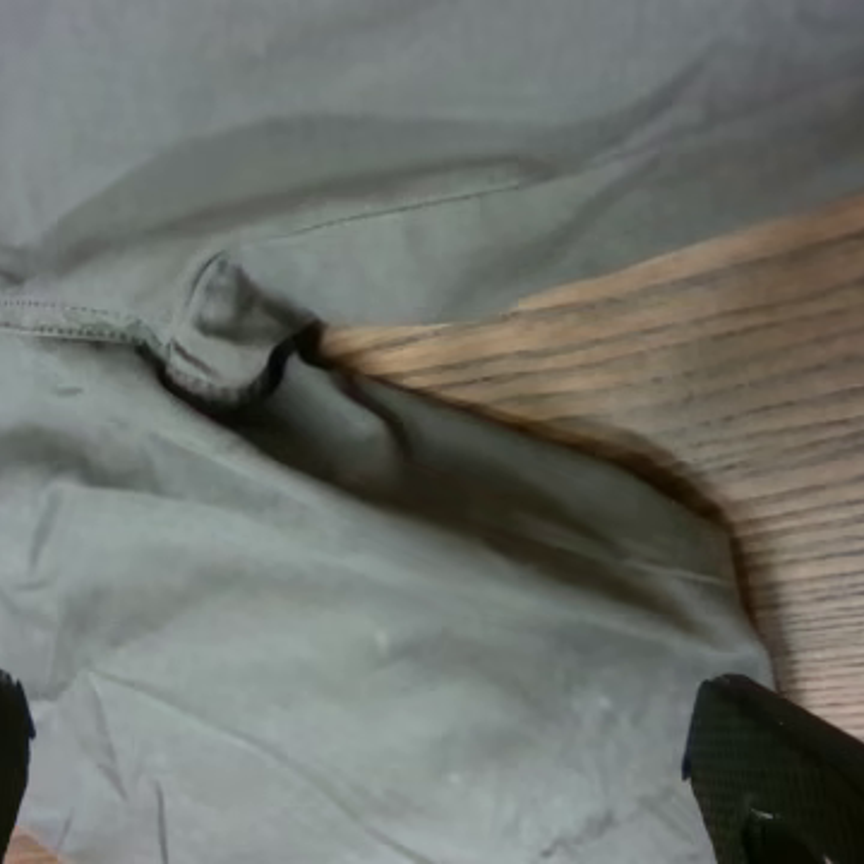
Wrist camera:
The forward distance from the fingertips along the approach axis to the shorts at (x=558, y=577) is 92mm.
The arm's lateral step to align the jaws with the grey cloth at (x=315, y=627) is 14mm to the left.
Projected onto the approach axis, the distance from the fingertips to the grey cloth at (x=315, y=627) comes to 121mm.
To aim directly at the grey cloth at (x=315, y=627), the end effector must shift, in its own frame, down.
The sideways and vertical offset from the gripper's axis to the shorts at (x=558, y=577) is 50mm to the right and 45mm down.
